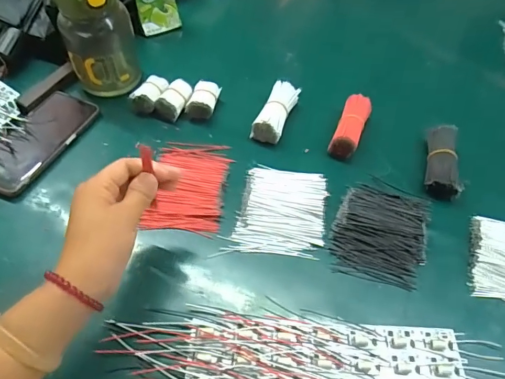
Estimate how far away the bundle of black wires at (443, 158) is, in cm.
50.2
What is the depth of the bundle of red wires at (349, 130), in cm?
53.8
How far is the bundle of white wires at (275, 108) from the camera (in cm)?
55.1
